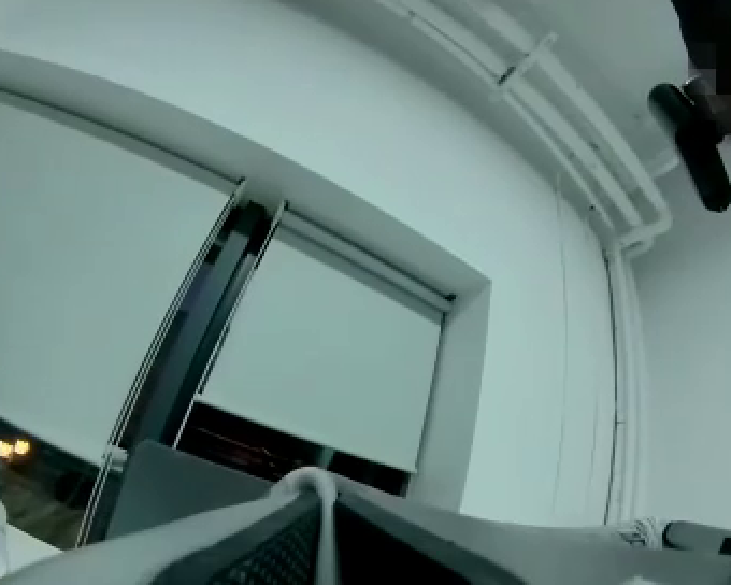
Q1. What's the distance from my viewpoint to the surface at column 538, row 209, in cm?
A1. ~152.6 centimetres

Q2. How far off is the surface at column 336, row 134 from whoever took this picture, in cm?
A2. ~99.4 centimetres

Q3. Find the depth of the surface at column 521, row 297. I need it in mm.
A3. ~1178 millimetres

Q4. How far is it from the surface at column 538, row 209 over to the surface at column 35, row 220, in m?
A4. ~1.933 metres

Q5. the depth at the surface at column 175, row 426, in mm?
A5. ~654 millimetres

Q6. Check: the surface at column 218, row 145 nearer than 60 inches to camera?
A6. yep

